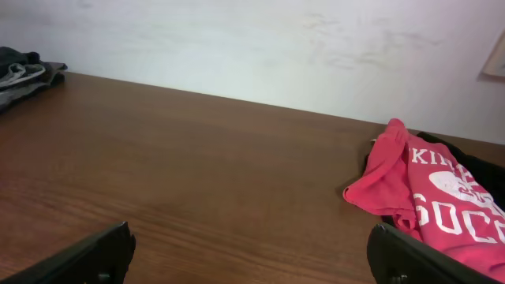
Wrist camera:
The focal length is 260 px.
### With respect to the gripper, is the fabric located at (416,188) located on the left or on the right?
right

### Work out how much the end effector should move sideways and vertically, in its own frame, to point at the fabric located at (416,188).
right: 22.1 centimeters, then down: 12.7 centimeters

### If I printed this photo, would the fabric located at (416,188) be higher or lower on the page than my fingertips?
higher

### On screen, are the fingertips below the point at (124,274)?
no

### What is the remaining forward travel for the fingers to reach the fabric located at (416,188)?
21.3 centimeters

